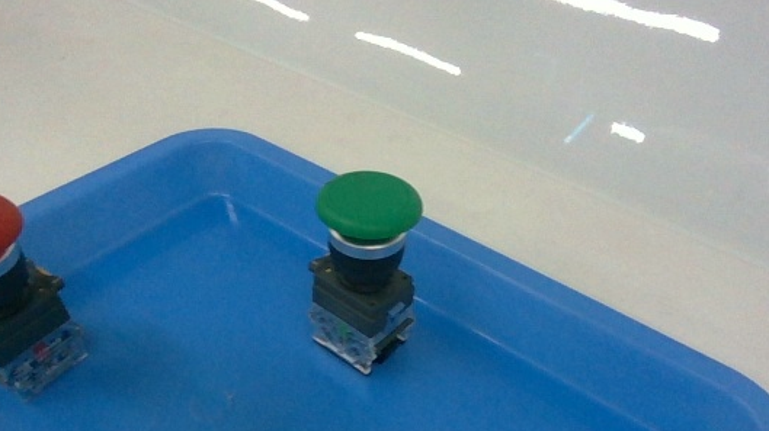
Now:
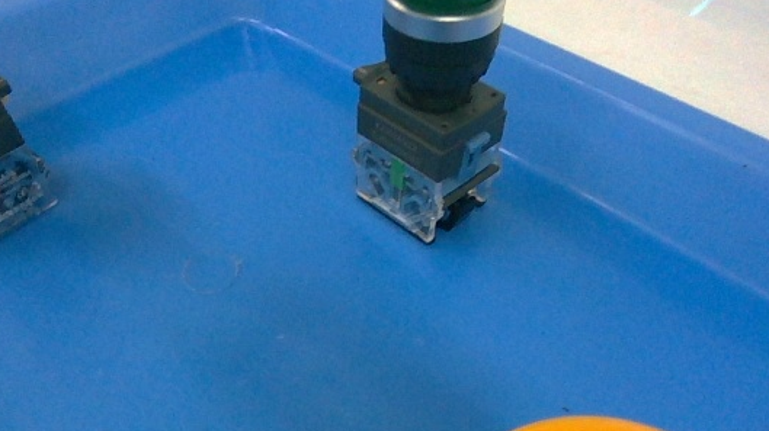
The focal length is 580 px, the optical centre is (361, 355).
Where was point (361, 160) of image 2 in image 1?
[315, 317]
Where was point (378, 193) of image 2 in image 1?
[329, 339]
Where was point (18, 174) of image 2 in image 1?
[63, 340]
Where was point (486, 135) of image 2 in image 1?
[401, 304]
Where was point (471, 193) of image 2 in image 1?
[396, 337]
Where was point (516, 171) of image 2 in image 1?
[427, 315]
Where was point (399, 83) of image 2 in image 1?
[340, 274]
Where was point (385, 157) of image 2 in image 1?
[333, 318]
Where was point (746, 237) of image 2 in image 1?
[582, 361]
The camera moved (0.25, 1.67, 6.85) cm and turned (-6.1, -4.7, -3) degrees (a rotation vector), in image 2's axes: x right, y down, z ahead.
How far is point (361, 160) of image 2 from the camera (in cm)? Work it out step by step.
Same point in image 1: (315, 317)
Lens distortion: small
Corrected for the turn = (315, 317) rotated by (6.1, 4.7, 3) degrees = (366, 253)
Disparity in y = 253 − 160 = 93 px
Pixels from centre = 253 − 355 = -102 px
Depth = (focal length × move down − pixels from centre × move ahead) ÷ disparity = (580 × 1.67 − (-102) × 6.85) ÷ 93 = (968.6 − (-698.7)) ÷ 93 = 1667.3 ÷ 93 = 17.9 cm
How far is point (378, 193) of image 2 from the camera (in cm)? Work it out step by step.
Same point in image 1: (329, 339)
Lens distortion: small
Corrected for the turn = (329, 339) rotated by (6.1, 4.7, 3) degrees = (379, 276)
Disparity in y = 276 − 193 = 83 px
Pixels from centre = 276 − 355 = -79 px
Depth = (focal length × move down − pixels from centre × move ahead) ÷ disparity = (580 × 1.67 − (-79) × 6.85) ÷ 83 = (968.6 − (-541.15)) ÷ 83 = 1509.75 ÷ 83 = 18.2 cm
